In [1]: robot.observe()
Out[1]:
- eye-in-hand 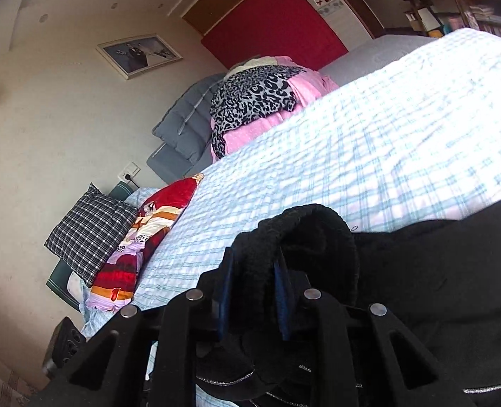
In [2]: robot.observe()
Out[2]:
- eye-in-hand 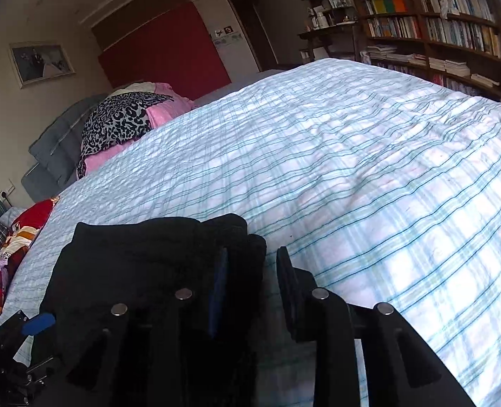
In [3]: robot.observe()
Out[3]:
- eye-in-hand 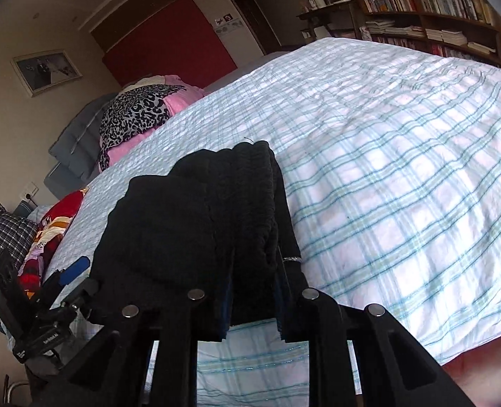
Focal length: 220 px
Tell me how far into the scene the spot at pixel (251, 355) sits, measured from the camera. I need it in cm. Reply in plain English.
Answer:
From the lens, the spot at pixel (251, 355) is about 13.5 cm away.
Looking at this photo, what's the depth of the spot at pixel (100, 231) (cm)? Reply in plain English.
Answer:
Seen from the camera, the spot at pixel (100, 231) lies at a depth of 46.5 cm.
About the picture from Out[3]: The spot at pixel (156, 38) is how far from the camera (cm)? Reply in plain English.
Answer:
From where the picture was taken, the spot at pixel (156, 38) is about 248.9 cm away.
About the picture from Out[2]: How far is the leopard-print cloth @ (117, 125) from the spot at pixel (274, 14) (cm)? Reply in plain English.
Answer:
A string stretched from the leopard-print cloth @ (117, 125) to the spot at pixel (274, 14) would measure 428.1 cm.
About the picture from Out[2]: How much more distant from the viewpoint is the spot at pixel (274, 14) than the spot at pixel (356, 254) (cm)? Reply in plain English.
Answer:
Depth-wise, the spot at pixel (274, 14) exceeds the spot at pixel (356, 254) by 302.5 cm.
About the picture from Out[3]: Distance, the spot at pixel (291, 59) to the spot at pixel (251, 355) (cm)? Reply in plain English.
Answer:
In the real scene, the spot at pixel (291, 59) and the spot at pixel (251, 355) are separated by 78.7 cm, point to point.
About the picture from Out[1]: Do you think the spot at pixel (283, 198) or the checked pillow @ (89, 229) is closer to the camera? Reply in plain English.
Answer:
Of the two, the spot at pixel (283, 198) and the checked pillow @ (89, 229), the one nearest the camera is the spot at pixel (283, 198).
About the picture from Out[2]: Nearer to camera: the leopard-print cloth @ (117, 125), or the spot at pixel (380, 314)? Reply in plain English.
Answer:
From the camera's viewpoint, the closer of the leopard-print cloth @ (117, 125) and the spot at pixel (380, 314) is the spot at pixel (380, 314).
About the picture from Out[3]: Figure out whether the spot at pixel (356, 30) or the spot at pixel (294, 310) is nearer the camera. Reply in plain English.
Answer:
Checking the spot at pixel (294, 310) against the spot at pixel (356, 30), the one with less depth is the spot at pixel (294, 310).
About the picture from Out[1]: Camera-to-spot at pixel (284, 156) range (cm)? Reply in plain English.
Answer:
The distance between the lens and the spot at pixel (284, 156) is 60.2 cm.
